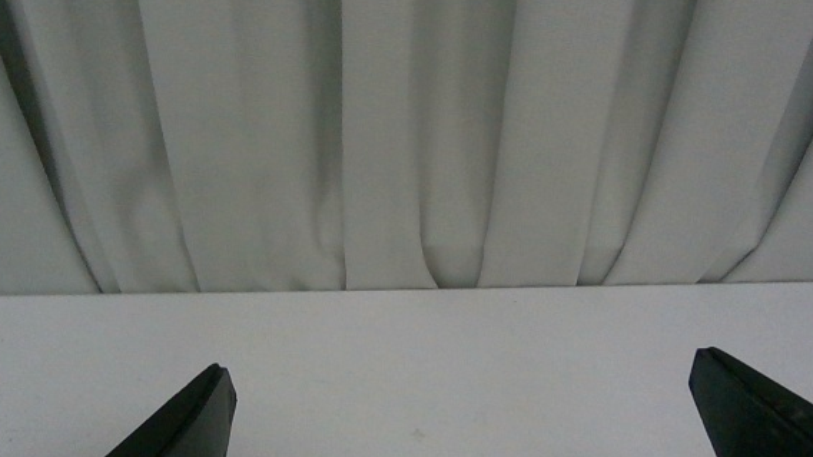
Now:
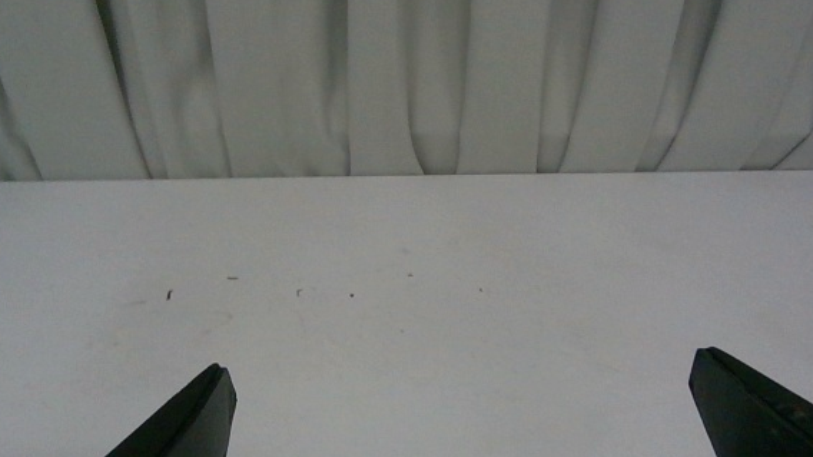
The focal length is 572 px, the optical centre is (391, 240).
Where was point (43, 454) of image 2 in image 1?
[46, 455]
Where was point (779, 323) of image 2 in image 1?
[777, 323]
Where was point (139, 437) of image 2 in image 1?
on the gripper
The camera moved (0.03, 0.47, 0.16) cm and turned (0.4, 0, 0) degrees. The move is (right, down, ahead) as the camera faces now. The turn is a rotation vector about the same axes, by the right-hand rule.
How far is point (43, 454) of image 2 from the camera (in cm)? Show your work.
In image 1: (46, 455)
Lens distortion: small
Corrected for the turn = (46, 455) rotated by (-0.4, 0, 0) degrees = (45, 460)
Disparity in y = 460 − 454 = 6 px, too small to triangulate
Depth by eye ≈ 39.5 cm
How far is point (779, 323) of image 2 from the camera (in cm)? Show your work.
In image 1: (777, 323)
Lens distortion: small
Corrected for the turn = (777, 323) rotated by (-0.4, 0, 0) degrees = (777, 327)
Disparity in y = 327 − 323 = 4 px, too small to triangulate
Depth by eye ≈ 50.4 cm
